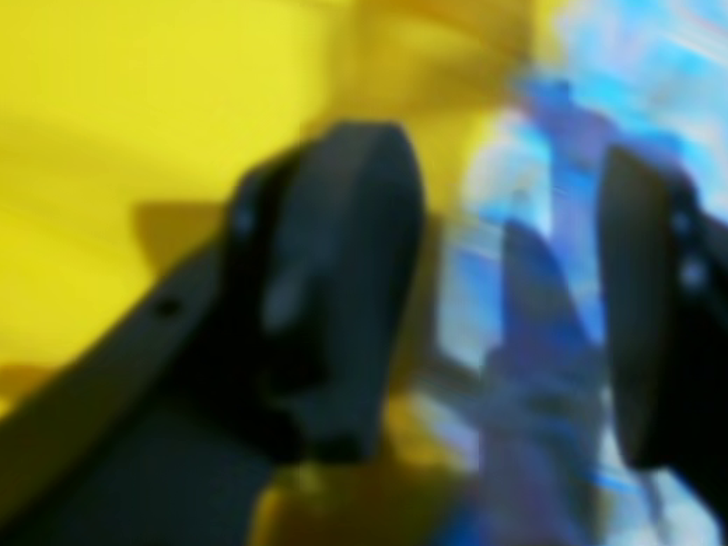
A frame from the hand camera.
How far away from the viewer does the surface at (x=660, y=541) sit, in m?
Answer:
It's roughly 0.206 m from the lens.
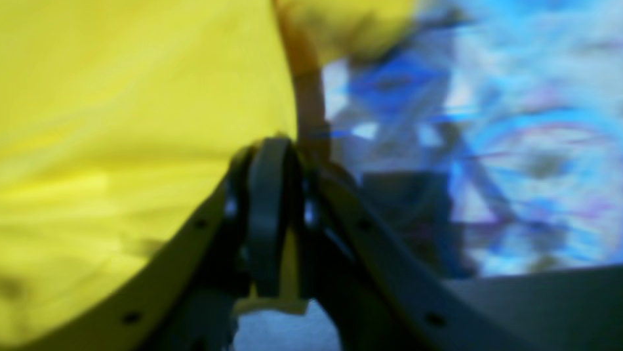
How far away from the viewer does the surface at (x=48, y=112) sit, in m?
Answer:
It's roughly 0.145 m from the lens.
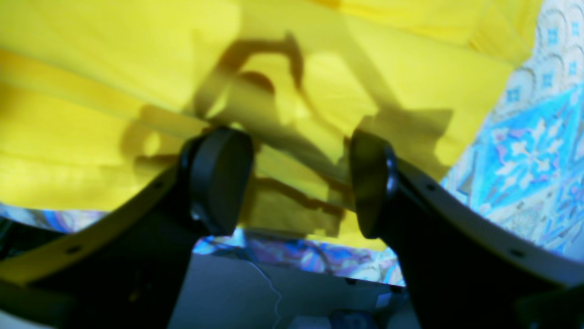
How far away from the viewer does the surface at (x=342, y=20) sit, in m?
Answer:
It's roughly 0.101 m from the lens.
